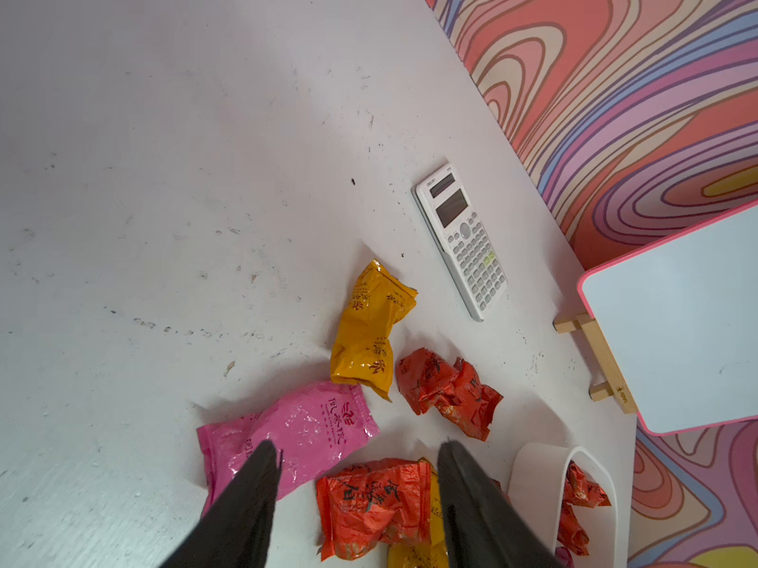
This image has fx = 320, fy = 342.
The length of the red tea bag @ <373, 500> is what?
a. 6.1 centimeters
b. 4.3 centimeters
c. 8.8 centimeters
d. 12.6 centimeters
c
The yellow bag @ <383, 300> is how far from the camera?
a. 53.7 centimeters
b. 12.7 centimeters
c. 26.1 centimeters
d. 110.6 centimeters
c
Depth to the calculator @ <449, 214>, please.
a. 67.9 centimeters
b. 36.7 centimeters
b
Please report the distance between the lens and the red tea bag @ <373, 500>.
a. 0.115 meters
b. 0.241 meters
b
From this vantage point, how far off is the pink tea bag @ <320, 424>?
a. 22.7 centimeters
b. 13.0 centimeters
a
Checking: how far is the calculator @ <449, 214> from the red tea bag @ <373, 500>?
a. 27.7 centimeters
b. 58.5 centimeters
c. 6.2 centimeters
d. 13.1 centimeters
a
